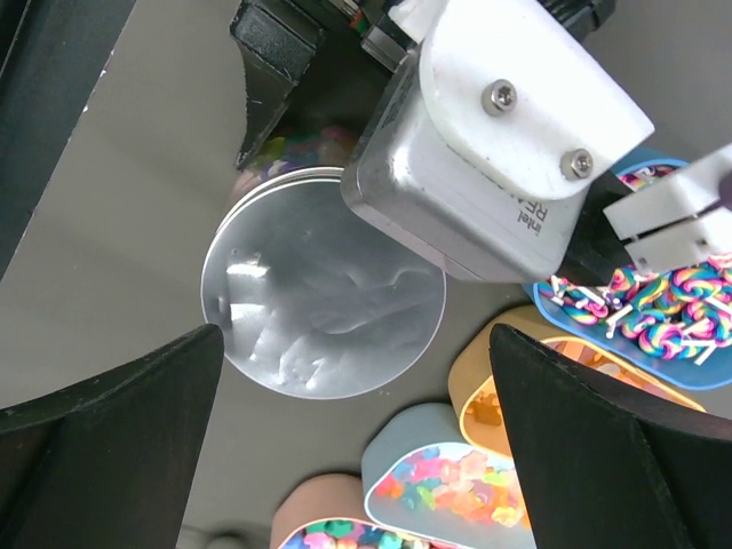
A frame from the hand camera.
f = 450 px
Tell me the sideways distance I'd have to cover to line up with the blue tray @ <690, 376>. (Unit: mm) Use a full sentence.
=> I need to move sideways to line up with the blue tray @ <690, 376>, and the move is 219 mm to the right.
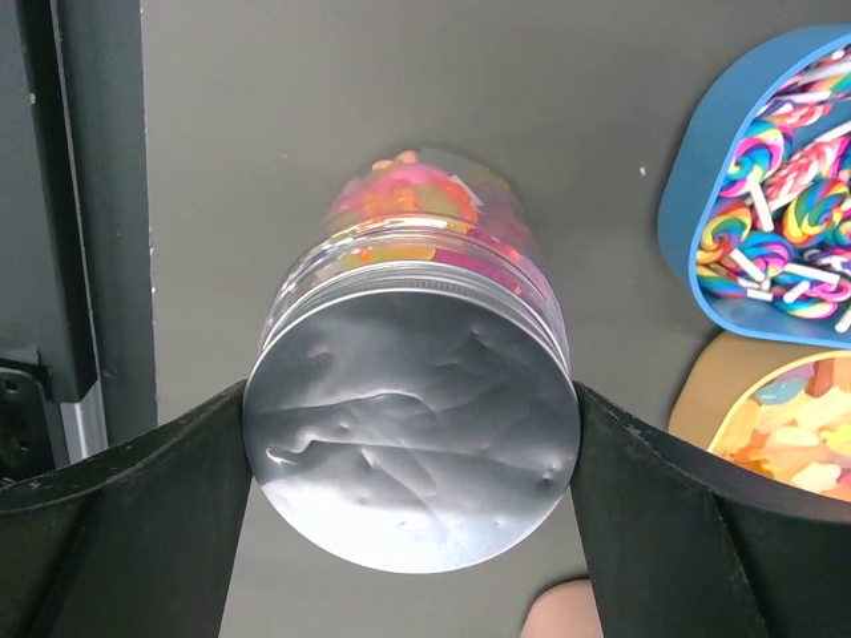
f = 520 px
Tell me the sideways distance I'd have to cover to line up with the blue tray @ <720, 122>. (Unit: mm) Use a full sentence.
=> I need to move sideways to line up with the blue tray @ <720, 122>, and the move is 100 mm to the right.
